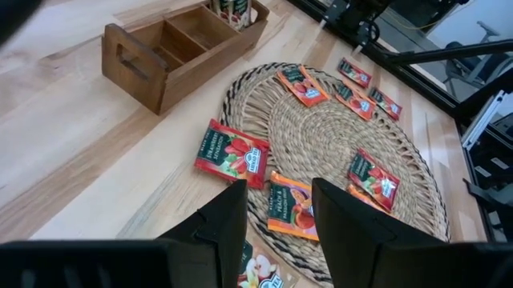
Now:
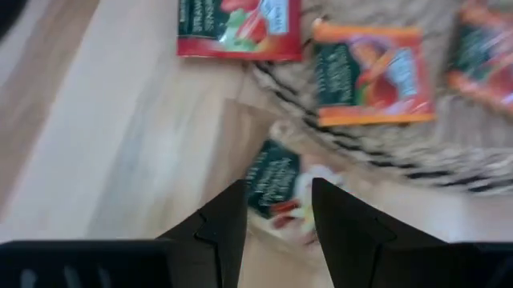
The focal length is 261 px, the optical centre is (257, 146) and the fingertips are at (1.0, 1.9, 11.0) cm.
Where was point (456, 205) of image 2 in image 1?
out of view
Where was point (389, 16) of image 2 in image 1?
[311, 181]
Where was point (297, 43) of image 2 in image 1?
[261, 180]
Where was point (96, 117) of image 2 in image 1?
[130, 186]
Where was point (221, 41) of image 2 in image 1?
[220, 166]
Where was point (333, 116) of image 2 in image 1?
[275, 225]
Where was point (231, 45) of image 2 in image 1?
[224, 170]
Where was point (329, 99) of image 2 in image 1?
[274, 215]
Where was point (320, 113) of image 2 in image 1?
[267, 221]
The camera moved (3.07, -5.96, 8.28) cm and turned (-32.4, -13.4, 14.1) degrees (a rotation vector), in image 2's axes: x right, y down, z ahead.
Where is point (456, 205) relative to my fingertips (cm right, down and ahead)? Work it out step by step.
Same point in image 1: out of view, so can't triangulate
Estimated depth ≈ 16.0 cm
Right of the camera ≈ 12.4 cm
Down from the camera ≈ 3.7 cm
From the fingertips = (right, down, depth) - fingertips = (12.4, 3.7, 16.0) - (1.0, 1.9, 11.0) = (11.4, 1.8, 5.0) cm
Between the fingers? no
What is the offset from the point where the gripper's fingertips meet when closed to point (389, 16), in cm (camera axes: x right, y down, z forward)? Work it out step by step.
Same point in image 1: (311, 181)
Lens distortion: small, but the shift is too small to rely on once the turn is undone
Estimated depth ≈ 16.7 cm
Right of the camera = (x - centre x) · depth / focal length = (389 - 257) · 16.7 / 261 = 8.4 cm
Down from the camera = (y - centre y) · depth / focal length = (16 - 146) · 16.7 / 261 = -8.3 cm
From the fingertips = (right, down, depth) - fingertips = (8.4, -8.3, 16.7) - (1.0, 1.9, 11.0) = (7.4, -10.2, 5.7) cm
Between the fingers? no
